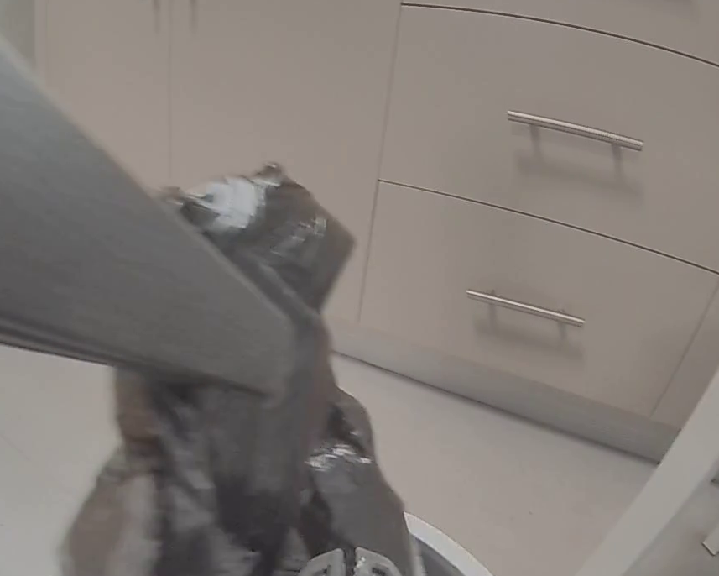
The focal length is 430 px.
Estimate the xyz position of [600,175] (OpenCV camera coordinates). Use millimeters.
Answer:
(279, -133, 465)

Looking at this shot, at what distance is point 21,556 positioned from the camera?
34.1 cm

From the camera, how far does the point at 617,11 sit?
39.0cm

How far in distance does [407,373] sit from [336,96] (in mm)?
458

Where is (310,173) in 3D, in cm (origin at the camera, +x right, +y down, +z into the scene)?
(-6.9, -16.4, 61.2)

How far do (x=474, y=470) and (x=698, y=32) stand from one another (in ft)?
1.99

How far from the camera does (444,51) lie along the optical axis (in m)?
0.48

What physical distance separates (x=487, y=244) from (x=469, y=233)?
27 millimetres

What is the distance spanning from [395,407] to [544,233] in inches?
13.66

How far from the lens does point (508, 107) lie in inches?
18.83

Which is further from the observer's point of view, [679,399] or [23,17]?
[23,17]

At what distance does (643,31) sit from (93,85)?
86.9cm

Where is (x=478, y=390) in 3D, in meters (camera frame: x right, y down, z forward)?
(0.201, 0.168, 0.703)

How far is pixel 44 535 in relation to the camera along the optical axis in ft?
1.22

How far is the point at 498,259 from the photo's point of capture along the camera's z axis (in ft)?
1.81

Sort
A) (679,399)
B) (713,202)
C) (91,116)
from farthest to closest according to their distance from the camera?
(91,116), (679,399), (713,202)

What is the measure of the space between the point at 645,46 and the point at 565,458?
1.854 ft

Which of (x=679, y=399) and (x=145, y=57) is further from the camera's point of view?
(x=145, y=57)

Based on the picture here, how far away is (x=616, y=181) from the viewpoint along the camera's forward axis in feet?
1.51

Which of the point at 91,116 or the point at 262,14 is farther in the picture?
the point at 91,116

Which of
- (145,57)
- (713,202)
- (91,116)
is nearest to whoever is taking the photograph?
(713,202)

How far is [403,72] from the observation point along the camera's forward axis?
20.05 inches

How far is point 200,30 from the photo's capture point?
23.07 inches
